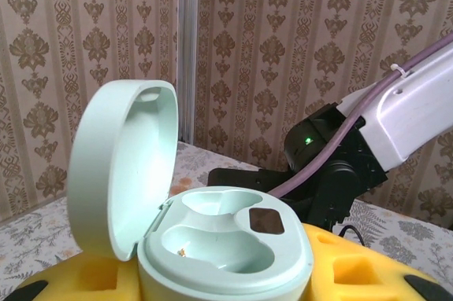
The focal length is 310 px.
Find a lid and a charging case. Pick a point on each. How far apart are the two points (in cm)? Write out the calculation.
Lid: pixel (139, 108), depth ≈ 9.0 cm
Charging case: pixel (224, 252), depth ≈ 7.3 cm
Gap in the image plane ≈ 4.3 cm
Depth gap = 9.0 - 7.3 = 1.7 cm
Distance = sqrt(gap in the image plane^2 + depth gap^2) = sqrt(4.3^2 + 1.7^2) = 4.6 cm
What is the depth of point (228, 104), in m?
0.882
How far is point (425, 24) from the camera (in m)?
0.586
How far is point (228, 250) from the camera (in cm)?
7.3
